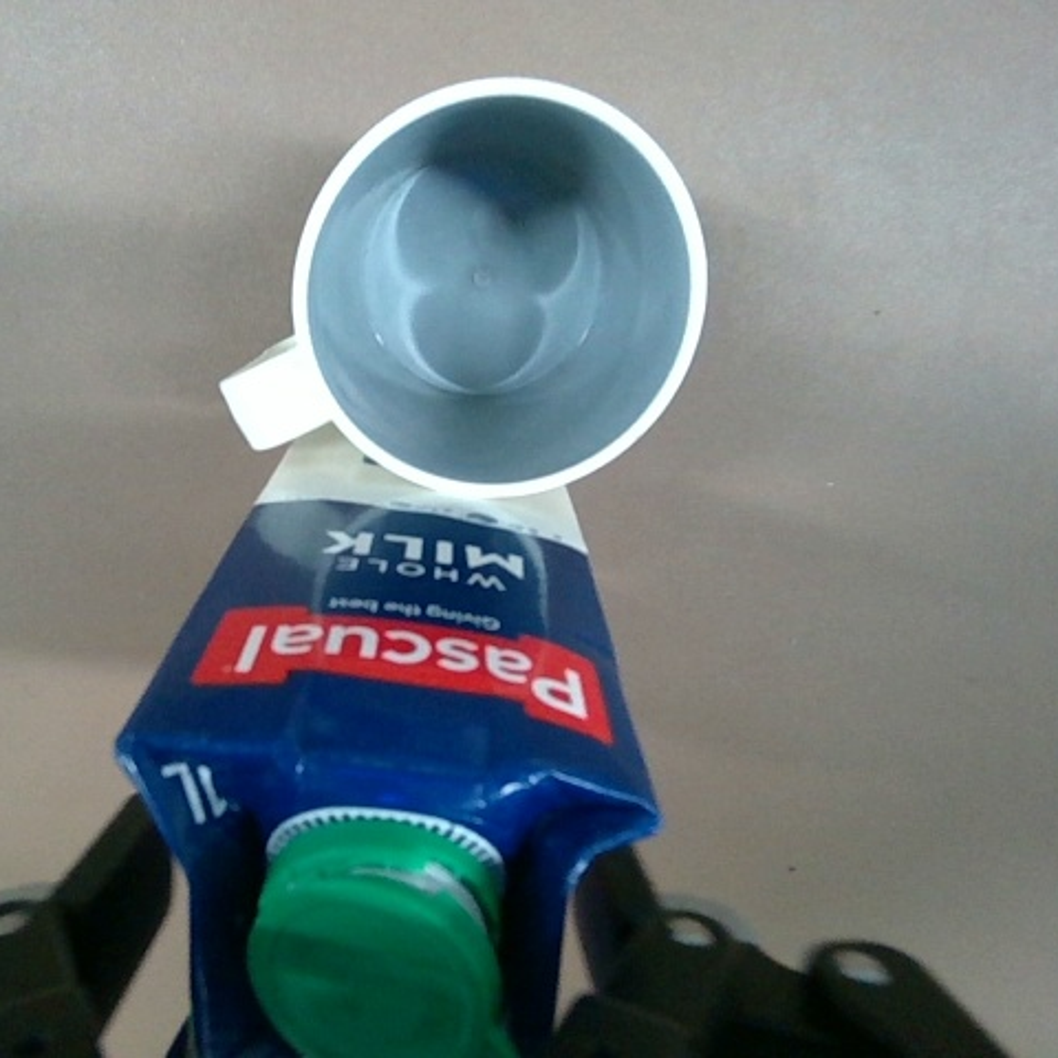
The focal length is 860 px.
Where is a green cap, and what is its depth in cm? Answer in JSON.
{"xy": [378, 935], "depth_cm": 10.4}
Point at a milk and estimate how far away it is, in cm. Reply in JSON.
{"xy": [395, 752], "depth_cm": 11.1}
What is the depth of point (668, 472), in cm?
28.0
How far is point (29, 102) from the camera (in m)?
0.25
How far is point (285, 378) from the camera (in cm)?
19.0
